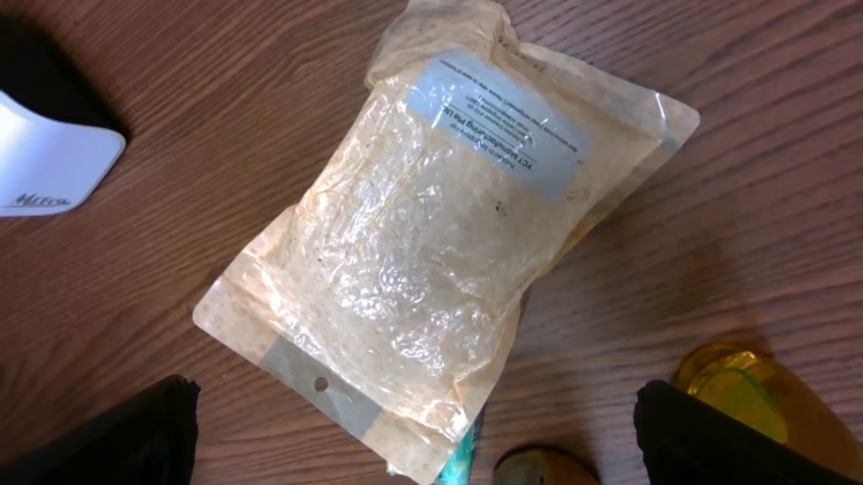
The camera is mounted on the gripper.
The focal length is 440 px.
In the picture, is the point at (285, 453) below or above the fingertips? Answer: below
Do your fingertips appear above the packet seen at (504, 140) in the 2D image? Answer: no
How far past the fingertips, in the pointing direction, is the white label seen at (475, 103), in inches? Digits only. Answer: 4.7
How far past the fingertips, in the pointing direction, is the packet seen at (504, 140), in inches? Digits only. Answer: 4.6
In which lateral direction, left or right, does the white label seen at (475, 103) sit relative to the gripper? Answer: right
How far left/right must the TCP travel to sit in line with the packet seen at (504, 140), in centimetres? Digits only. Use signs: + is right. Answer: 3.2
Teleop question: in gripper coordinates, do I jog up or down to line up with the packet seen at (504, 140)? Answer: up
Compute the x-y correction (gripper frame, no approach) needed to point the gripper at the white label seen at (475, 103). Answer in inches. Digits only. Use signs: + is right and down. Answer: (0.8, -1.9)
